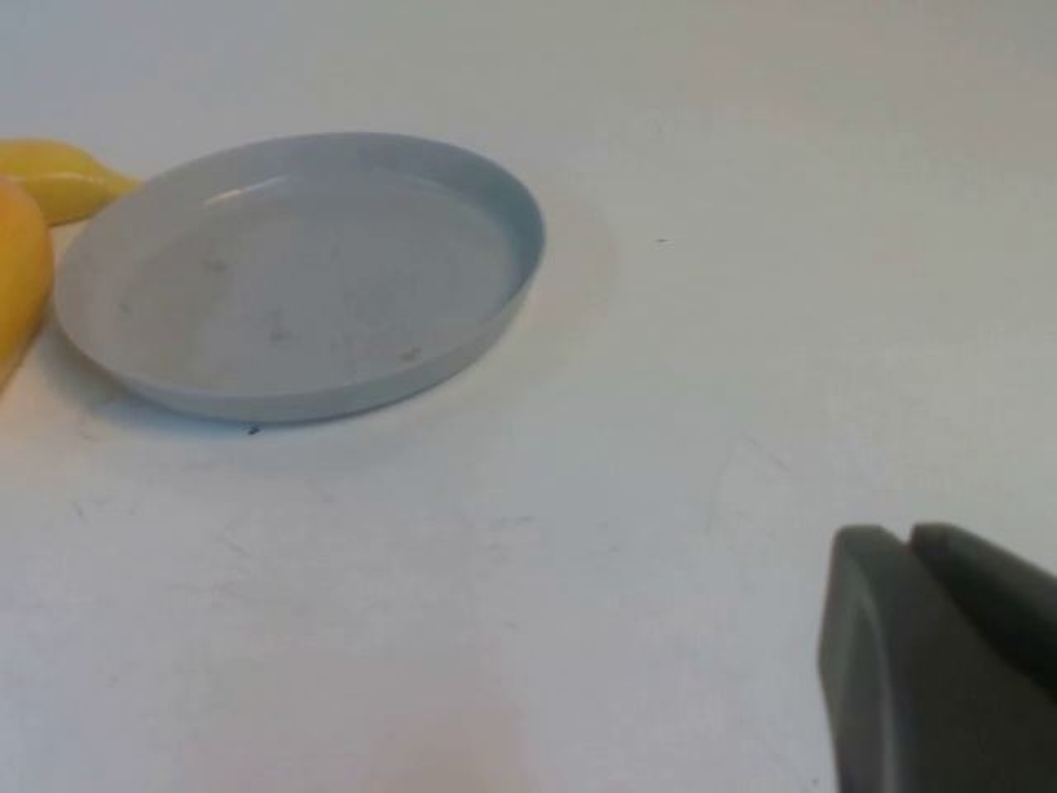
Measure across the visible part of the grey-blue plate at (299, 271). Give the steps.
Physical size ≈ 19.1 cm
Edge pixels: (54, 312), (544, 247)
Size in pixels = √((544 − 54)² + (312 − 247)²) = 494 px
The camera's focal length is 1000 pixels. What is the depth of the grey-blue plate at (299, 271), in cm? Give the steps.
Depth = focal length × physical size ÷ size in pixels = 1000 × 19.1 ÷ 494 = 38.7 cm
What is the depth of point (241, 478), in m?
0.335
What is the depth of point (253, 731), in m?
0.264
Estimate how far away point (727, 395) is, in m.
0.361
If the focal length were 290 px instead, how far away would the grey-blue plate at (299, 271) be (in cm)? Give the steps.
Depth = focal length × physical size ÷ size in pixels = 290 × 19.1 ÷ 494 = 11.2 cm
